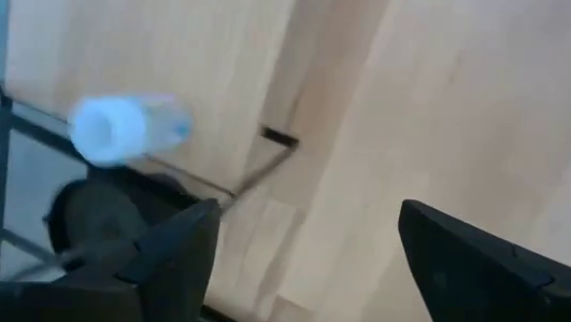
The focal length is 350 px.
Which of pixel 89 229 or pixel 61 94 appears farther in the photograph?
pixel 89 229

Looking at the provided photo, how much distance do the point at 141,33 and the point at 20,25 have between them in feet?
0.32

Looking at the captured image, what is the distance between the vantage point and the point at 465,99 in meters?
0.30

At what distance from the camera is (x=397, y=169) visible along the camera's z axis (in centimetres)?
33.2

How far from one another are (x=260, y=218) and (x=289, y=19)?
239mm

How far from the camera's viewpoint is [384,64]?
316 mm

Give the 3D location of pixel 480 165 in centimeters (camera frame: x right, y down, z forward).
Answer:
(17.3, 0.4, 31.2)

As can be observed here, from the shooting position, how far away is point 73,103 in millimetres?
234

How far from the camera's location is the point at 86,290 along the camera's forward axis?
47 mm

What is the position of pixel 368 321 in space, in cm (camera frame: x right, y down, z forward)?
(8.8, 17.0, 37.1)

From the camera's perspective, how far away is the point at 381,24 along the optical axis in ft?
1.02

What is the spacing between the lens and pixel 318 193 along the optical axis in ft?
1.17

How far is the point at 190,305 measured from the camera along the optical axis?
0.278ft

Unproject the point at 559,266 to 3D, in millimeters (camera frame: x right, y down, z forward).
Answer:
(52, 20, 67)

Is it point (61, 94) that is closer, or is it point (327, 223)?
point (61, 94)

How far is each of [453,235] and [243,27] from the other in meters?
0.16

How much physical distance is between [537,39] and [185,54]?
0.28 meters

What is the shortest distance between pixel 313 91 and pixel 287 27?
0.15 meters

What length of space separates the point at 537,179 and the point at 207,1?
302 mm

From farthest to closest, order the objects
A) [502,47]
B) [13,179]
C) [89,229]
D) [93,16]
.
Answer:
[13,179]
[89,229]
[502,47]
[93,16]

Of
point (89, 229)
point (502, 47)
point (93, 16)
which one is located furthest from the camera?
point (89, 229)

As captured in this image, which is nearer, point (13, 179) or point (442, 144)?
point (442, 144)

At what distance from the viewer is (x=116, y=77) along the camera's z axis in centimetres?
22.1
